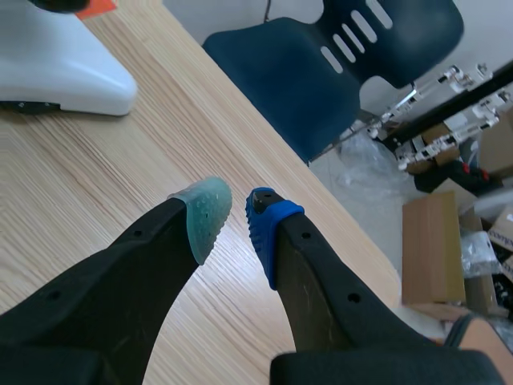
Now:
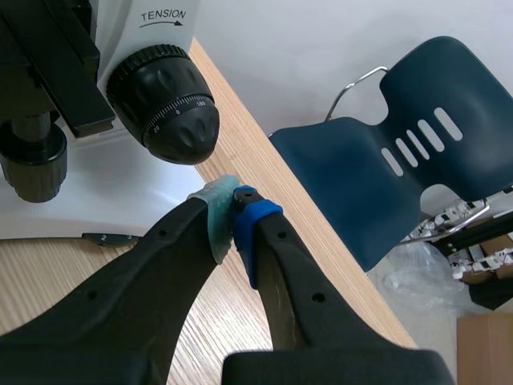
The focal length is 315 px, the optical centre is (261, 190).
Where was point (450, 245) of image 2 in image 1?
[395, 139]
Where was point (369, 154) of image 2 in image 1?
[309, 55]
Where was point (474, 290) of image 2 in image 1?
[418, 179]
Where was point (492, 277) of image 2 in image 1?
[433, 165]
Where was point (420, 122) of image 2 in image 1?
[353, 13]
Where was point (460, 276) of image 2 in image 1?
[405, 167]
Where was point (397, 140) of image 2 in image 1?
[335, 36]
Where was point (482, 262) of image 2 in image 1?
[422, 152]
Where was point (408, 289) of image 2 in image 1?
[360, 185]
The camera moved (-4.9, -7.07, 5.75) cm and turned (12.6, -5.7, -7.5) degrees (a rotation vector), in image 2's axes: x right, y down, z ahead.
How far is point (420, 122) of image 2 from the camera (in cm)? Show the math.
Same point in image 1: (353, 13)
Lens distortion: small
Without the rotation = (353, 13) rotated by (-12.6, 5.7, 7.5) degrees = (395, 105)
Parallax in x = 395 - 420 = -25 px
Pixels from centre = 395 - 261 = 134 px
Depth = (focal length * move right - pixels from centre * move ahead) / parallax = (315 * (-4.9) - 134 * 5.75) / (-25) = (-1543.5 - 770.5) / (-25) = -2314 / (-25) = 92.6 cm
